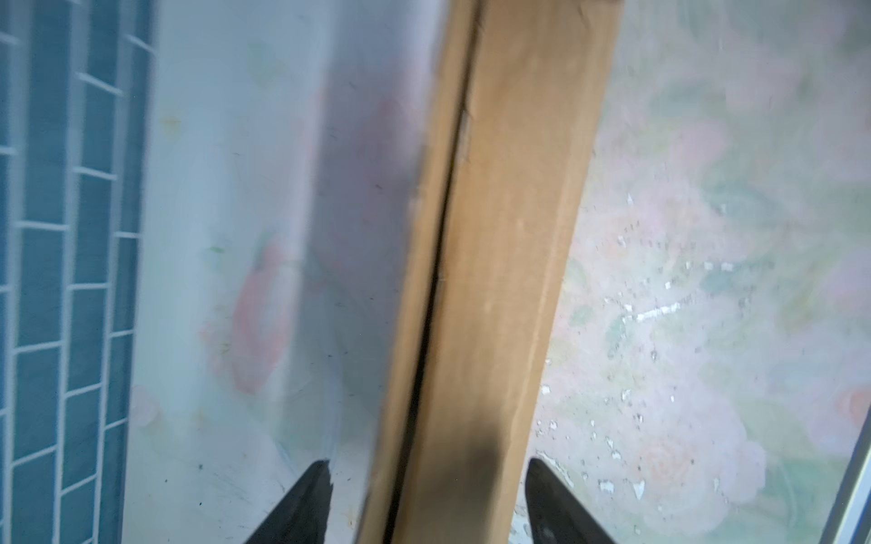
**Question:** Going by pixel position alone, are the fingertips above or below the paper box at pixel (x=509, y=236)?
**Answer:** below

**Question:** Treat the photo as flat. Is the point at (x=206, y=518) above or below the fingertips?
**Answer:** below

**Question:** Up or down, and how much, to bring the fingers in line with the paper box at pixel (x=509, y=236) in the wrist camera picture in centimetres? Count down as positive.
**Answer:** -5.7

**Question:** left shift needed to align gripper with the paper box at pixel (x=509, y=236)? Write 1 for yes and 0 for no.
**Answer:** 0

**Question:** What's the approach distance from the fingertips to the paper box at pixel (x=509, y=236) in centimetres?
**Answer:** 4.4

